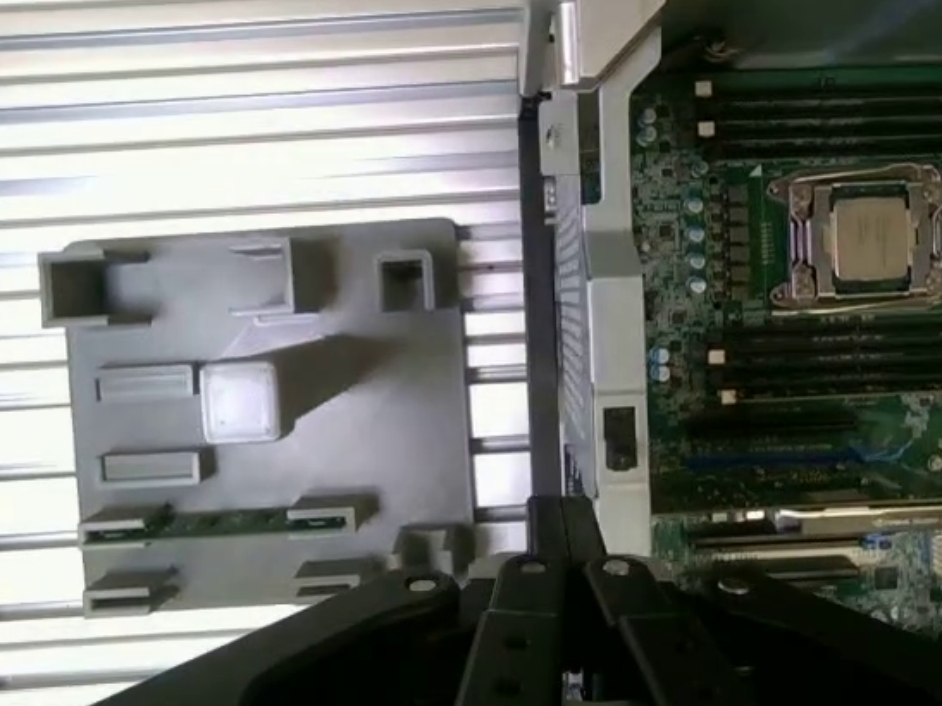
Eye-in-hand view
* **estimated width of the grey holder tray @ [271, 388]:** 21.6 cm
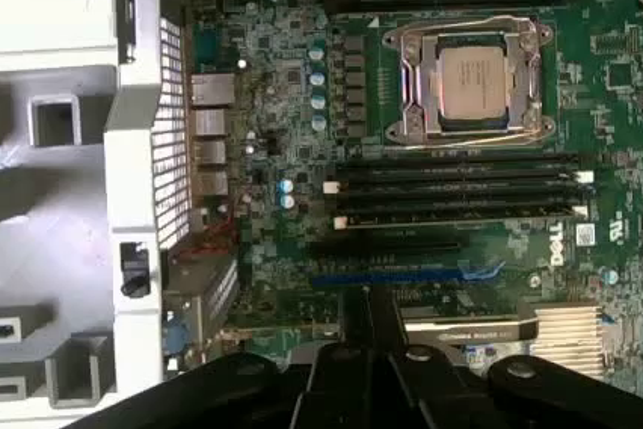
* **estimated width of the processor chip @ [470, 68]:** 3.7 cm
